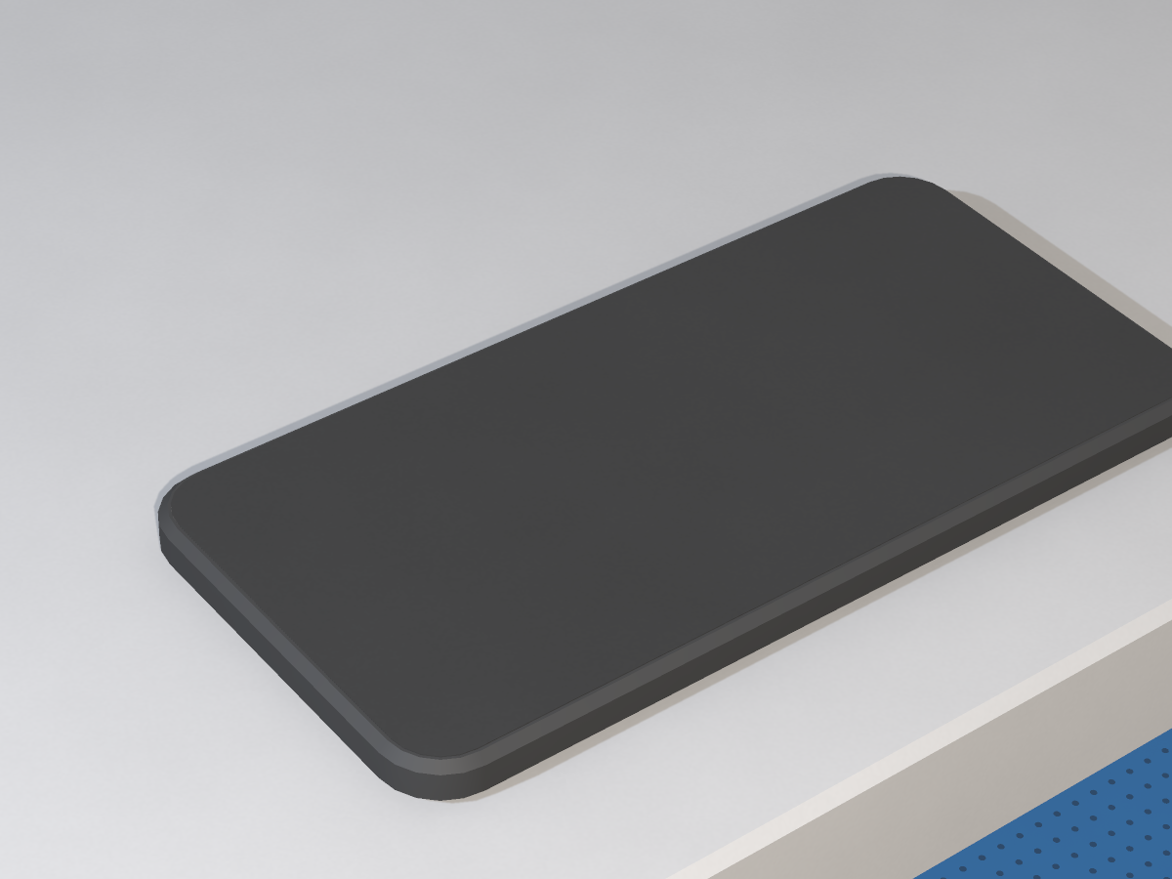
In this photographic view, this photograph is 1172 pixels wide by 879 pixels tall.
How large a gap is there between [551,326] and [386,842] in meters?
0.110

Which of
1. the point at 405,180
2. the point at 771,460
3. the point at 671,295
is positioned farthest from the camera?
the point at 405,180

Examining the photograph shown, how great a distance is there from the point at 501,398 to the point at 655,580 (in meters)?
0.048

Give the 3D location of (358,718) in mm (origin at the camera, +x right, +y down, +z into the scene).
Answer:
(-32, 39, 451)

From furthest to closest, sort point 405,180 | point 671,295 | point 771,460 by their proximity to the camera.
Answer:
1. point 405,180
2. point 671,295
3. point 771,460

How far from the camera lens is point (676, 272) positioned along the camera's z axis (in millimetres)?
534

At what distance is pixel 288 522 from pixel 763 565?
0.071 m

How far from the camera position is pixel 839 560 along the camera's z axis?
0.480 meters

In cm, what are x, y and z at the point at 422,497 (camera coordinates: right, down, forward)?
(-2.5, 0.9, 48.7)

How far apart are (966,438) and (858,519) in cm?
2.7

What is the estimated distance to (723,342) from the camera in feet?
1.705

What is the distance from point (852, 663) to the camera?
474 mm

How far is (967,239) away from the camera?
1.786 ft

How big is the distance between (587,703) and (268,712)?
0.046m

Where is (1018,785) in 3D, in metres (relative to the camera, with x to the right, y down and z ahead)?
(0.065, 0.052, 0.485)

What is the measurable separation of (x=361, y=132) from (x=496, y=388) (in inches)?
3.44

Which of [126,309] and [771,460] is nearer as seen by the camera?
[771,460]

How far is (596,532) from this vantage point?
1.583ft

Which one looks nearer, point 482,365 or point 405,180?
point 482,365

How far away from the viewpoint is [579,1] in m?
0.614

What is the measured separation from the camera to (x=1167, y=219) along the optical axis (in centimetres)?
56.5

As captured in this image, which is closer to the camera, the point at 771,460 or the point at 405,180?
the point at 771,460

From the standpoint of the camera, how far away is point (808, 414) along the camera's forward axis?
50.6 cm
